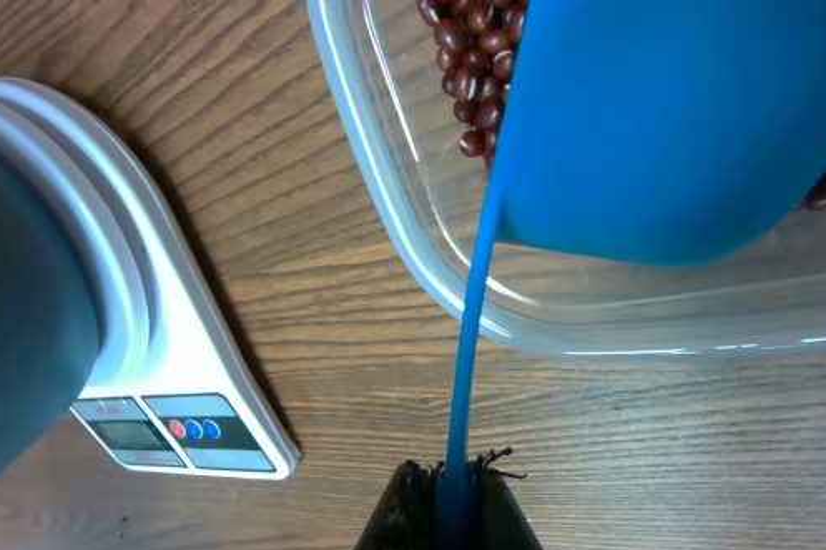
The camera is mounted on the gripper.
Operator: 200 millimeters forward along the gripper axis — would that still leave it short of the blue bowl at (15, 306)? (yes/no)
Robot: No
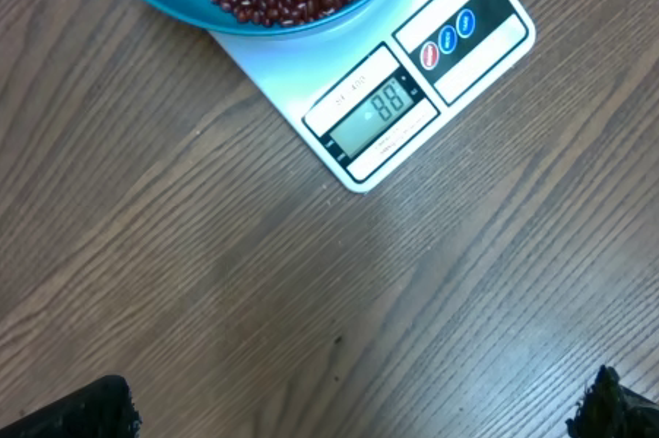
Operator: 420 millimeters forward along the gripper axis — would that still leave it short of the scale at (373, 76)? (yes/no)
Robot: No
